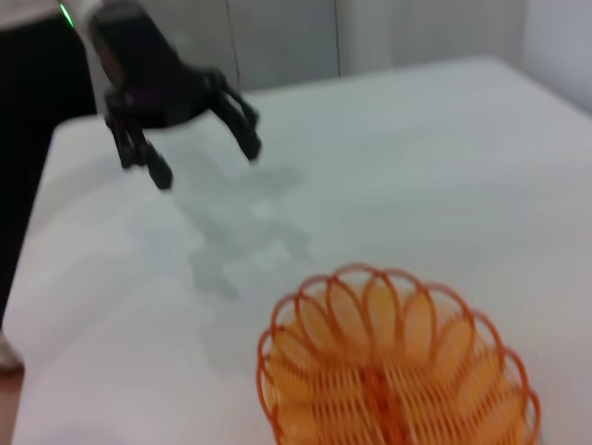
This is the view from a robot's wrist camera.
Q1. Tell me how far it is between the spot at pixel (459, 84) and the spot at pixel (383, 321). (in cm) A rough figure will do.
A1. About 51 cm

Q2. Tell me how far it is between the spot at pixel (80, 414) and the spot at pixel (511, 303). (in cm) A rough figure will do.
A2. About 31 cm

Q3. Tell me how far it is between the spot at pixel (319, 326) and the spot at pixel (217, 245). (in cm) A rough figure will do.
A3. About 18 cm

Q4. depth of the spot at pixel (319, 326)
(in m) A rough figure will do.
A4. About 0.38 m

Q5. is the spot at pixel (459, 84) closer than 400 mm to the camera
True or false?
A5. False

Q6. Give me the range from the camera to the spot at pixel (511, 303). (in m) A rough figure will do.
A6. About 0.44 m

